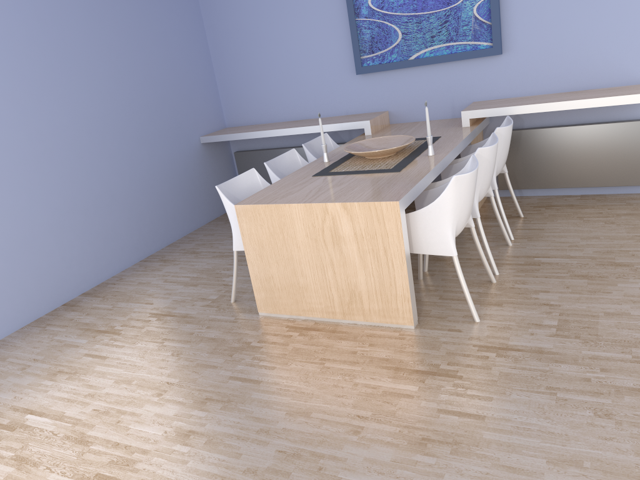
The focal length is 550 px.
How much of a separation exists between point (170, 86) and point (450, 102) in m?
2.55

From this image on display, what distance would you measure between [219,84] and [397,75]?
6.32 ft

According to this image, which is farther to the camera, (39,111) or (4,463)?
(39,111)

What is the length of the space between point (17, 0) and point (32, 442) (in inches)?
117

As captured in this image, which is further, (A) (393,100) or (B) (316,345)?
(A) (393,100)

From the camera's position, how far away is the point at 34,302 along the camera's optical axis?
395cm

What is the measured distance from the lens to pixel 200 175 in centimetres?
552

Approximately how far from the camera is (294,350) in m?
2.96

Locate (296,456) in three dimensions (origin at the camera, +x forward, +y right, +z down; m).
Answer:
(2.19, -0.09, 0.86)

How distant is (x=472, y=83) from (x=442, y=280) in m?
2.00

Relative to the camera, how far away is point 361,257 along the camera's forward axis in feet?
9.67

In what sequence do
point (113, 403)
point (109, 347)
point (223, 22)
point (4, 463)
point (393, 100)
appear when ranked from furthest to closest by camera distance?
point (223, 22) → point (393, 100) → point (109, 347) → point (113, 403) → point (4, 463)

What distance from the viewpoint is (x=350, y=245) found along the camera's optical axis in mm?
2952

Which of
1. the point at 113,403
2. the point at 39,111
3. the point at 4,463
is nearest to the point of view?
the point at 4,463

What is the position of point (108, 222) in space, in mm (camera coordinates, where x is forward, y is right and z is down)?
(4524, -1727, -140)

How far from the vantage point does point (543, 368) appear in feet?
8.08

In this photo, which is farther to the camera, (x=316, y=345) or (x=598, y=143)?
(x=598, y=143)

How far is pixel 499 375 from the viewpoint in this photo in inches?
96.9

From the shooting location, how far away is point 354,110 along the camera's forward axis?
203 inches

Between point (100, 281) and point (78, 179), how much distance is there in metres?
0.83

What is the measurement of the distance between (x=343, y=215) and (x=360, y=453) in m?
1.22

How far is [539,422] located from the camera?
7.04 feet

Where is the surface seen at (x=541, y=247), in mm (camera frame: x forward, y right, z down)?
(3699, 1479, 48)
